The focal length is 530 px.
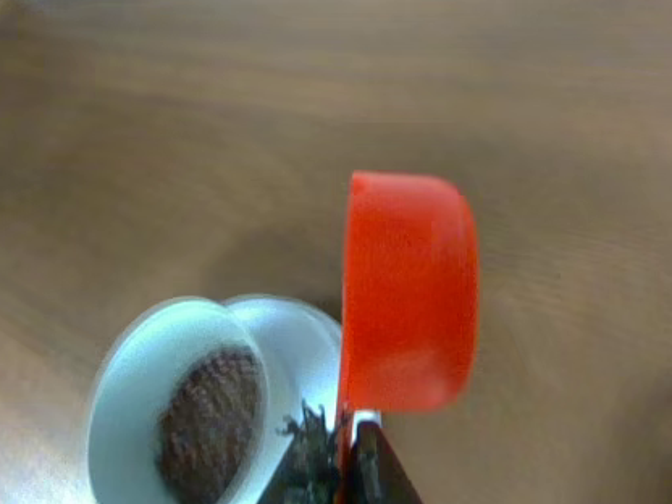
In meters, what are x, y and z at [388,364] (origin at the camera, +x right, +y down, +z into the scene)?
(0.010, 0.020, 0.094)

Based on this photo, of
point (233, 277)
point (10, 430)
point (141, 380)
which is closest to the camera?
point (141, 380)

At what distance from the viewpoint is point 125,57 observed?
0.603 m

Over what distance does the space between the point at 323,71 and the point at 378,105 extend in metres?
0.072

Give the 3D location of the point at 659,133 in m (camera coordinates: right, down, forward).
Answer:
(0.182, -0.067, 0.288)

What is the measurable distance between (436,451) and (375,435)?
0.712ft

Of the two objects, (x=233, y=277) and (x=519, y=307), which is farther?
(x=233, y=277)

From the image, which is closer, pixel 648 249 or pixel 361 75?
pixel 648 249

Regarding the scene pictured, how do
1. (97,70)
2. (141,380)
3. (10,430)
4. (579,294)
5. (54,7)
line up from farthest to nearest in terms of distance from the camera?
1. (54,7)
2. (97,70)
3. (10,430)
4. (141,380)
5. (579,294)

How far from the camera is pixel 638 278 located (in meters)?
0.265

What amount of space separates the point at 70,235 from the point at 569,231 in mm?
453

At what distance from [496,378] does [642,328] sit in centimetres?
7.6

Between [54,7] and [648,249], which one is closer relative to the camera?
[648,249]

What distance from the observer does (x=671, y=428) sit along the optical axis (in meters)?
0.235

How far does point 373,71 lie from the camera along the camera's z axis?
410 mm

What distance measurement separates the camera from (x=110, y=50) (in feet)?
2.056

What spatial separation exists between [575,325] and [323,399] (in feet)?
0.454

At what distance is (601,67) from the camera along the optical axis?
1.050 feet

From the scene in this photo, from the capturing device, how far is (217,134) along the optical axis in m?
0.470

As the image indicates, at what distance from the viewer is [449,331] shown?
3.74 inches

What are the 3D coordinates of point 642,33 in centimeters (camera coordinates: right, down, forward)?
(18.9, -13.5, 31.6)

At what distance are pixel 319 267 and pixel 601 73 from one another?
0.218 meters

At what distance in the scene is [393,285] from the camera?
3.72 inches
